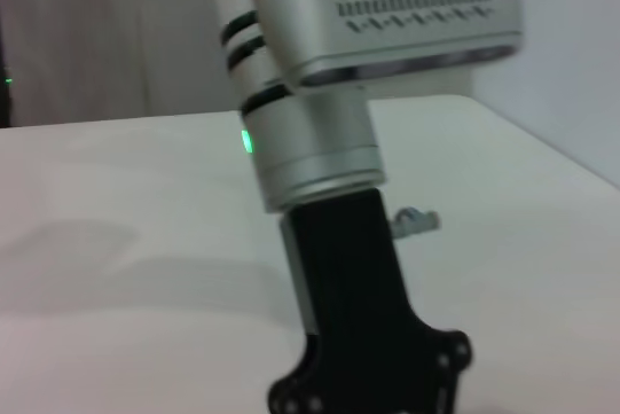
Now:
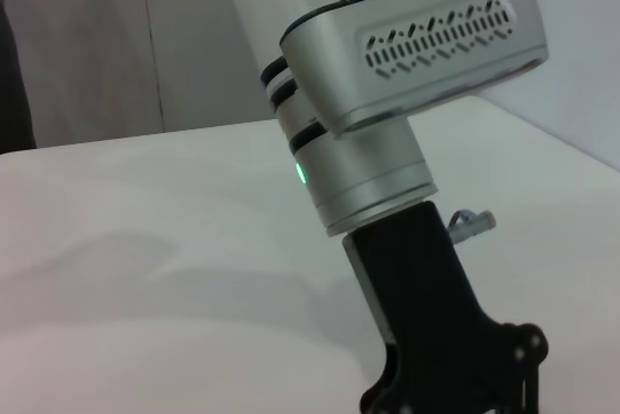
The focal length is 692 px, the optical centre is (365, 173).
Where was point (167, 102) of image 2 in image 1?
[154, 88]
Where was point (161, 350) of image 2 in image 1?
[121, 345]
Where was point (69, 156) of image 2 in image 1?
[42, 138]
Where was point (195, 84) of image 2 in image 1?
[183, 71]
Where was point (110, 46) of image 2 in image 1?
[97, 28]
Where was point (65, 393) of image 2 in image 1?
[17, 387]
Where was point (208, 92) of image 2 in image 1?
[195, 79]
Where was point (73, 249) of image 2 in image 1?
[38, 235]
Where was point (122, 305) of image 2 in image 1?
[84, 296]
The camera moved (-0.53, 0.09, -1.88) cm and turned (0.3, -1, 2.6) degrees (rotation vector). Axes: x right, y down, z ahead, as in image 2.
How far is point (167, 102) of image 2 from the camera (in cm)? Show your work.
In image 1: (154, 88)
Lens distortion: small
With the camera's turn undone = (154, 88) rotated by (-0.3, 1, -2.6) degrees = (164, 101)
Shift in x = 164 - 167 = -3 px, too small to triangulate
Depth by eye: about 204.0 cm
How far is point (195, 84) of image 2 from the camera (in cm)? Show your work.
In image 1: (183, 71)
Lens distortion: small
With the camera's turn undone = (183, 71) rotated by (-0.3, 1, -2.6) degrees = (192, 83)
Shift in x = 192 - 195 = -3 px, too small to triangulate
Depth by eye: about 203.5 cm
